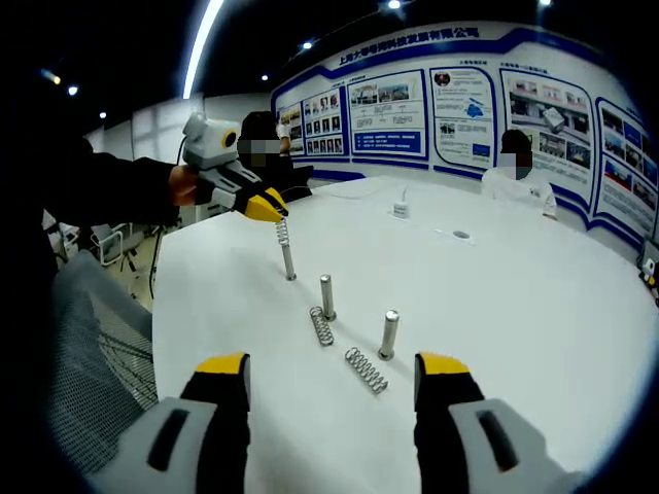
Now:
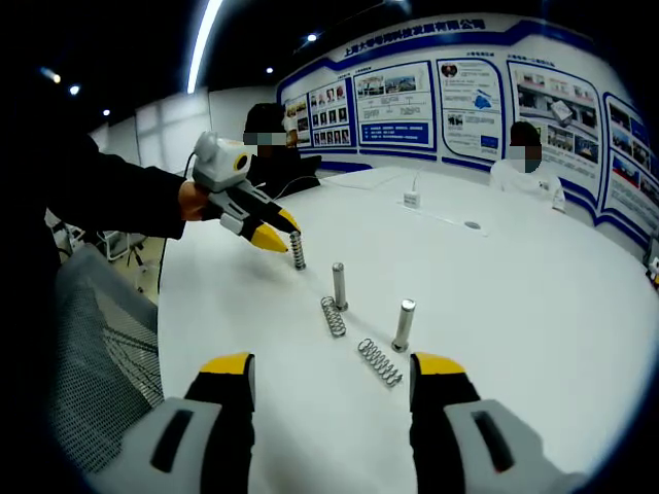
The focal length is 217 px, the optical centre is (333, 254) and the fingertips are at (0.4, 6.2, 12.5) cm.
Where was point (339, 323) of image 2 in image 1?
[327, 333]
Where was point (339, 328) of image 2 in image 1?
[327, 338]
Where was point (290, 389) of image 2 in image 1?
[282, 393]
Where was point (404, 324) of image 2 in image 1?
[389, 334]
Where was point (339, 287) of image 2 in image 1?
[327, 298]
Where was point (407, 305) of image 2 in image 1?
[391, 315]
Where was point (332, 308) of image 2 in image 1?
[320, 318]
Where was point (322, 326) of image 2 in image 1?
[311, 335]
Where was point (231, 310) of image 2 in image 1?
[223, 318]
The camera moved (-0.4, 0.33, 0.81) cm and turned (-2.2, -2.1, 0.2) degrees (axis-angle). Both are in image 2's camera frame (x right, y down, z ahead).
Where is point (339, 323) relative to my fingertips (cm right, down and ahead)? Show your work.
Match in image 1: (327, 333)
Lens distortion: small
With the camera's turn undone = (327, 333) rotated by (2.2, 2.1, -0.2) degrees = (335, 324)
Shift in x = 335 - 339 = -4 px, too small to triangulate
Depth by eye ≈ 21.5 cm
Right of the camera ≈ 0.7 cm
Down from the camera ≈ 7.1 cm
From the fingertips = (right, down, depth) - fingertips = (0.7, 7.1, 21.5) - (0.4, 6.2, 12.5) = (0.3, 0.9, 9.0) cm
Between the fingers? no
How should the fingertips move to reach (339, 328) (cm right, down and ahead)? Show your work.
Match in image 1: (327, 338)
Lens distortion: small
With the camera's turn undone = (327, 338) rotated by (2.2, 2.1, -0.2) degrees = (335, 329)
Shift in x = 335 - 339 = -4 px, too small to triangulate
Depth by eye ≈ 21.0 cm
Right of the camera ≈ 0.6 cm
Down from the camera ≈ 7.5 cm
From the fingertips = (right, down, depth) - fingertips = (0.6, 7.5, 21.0) - (0.4, 6.2, 12.5) = (0.2, 1.3, 8.5) cm
Between the fingers? no
